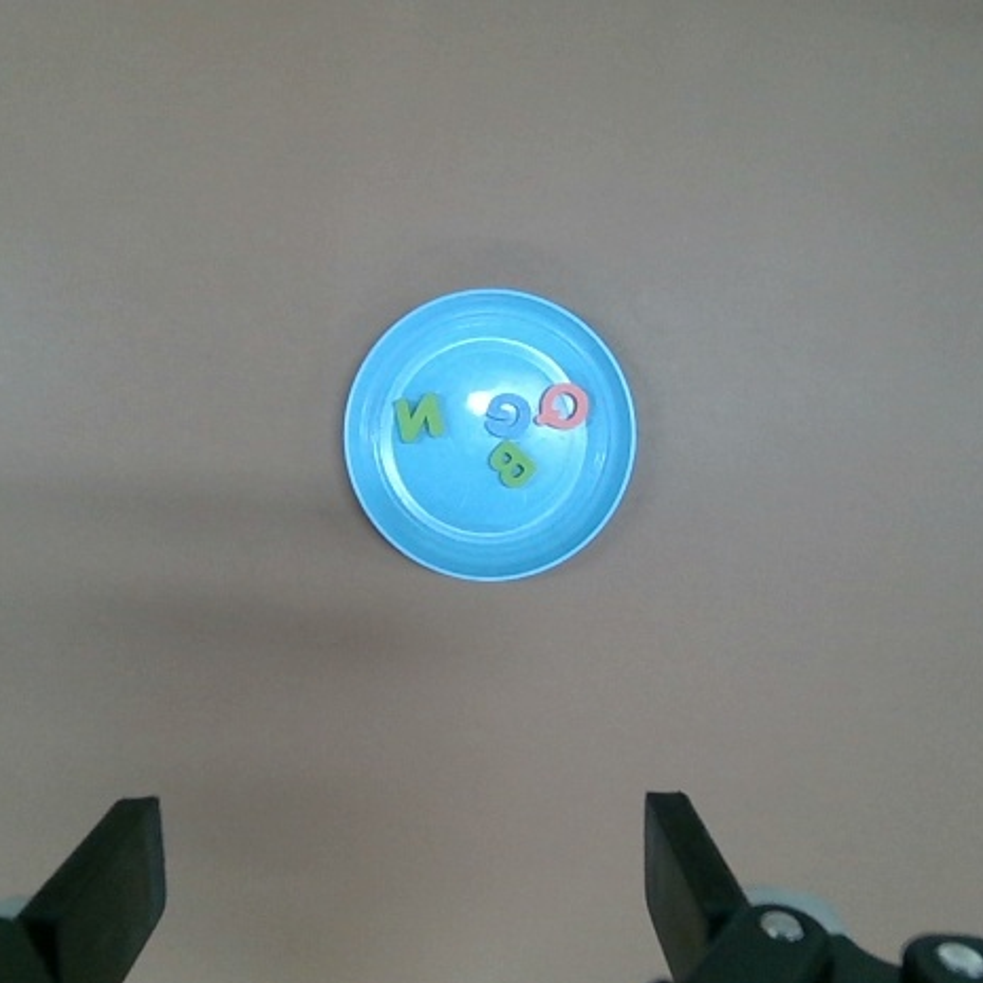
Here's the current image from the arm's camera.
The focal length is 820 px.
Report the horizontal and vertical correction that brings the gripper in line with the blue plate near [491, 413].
1.5 inches right, 3.1 inches up.
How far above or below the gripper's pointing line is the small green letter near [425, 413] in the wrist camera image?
3.1 inches up.
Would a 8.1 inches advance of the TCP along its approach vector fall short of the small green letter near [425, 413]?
Yes.
